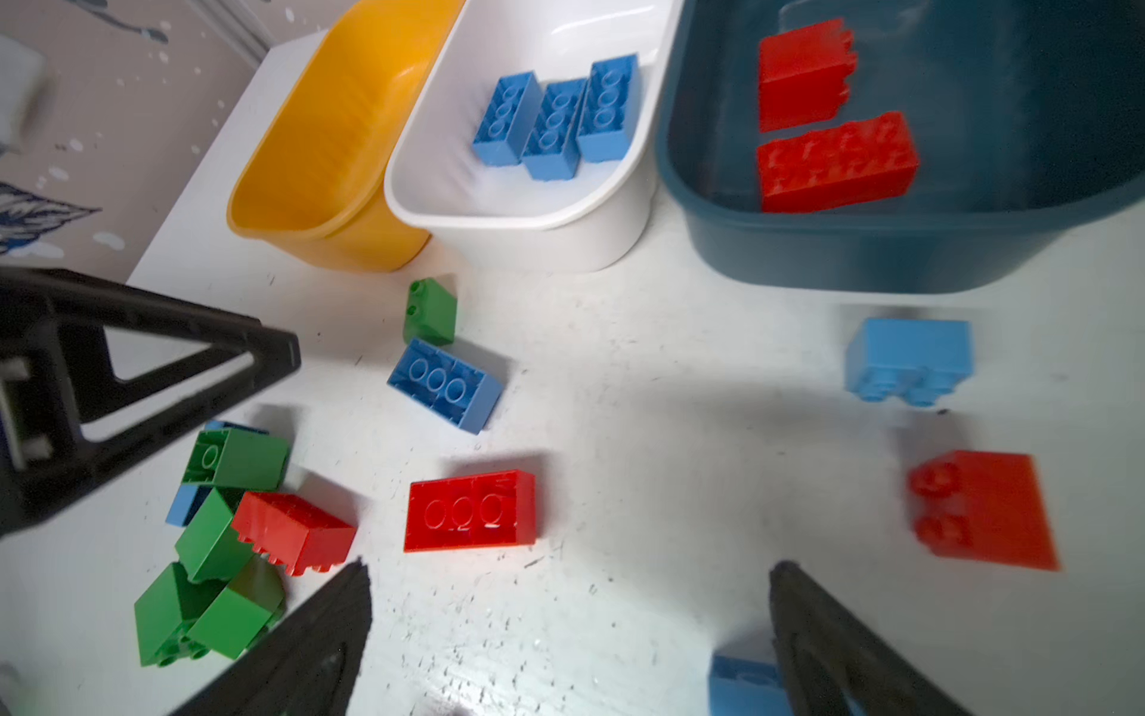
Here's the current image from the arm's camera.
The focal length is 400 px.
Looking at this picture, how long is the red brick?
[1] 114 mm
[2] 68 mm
[2] 68 mm
